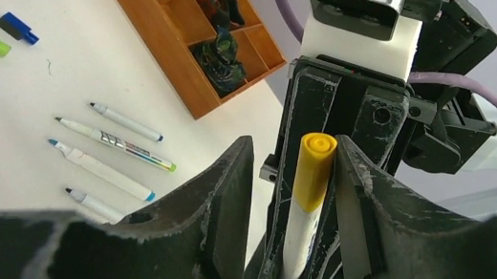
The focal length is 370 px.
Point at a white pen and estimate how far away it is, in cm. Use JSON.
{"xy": [104, 110], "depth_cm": 38.3}
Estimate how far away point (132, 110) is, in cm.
41.9
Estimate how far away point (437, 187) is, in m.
0.766
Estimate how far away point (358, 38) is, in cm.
18.8
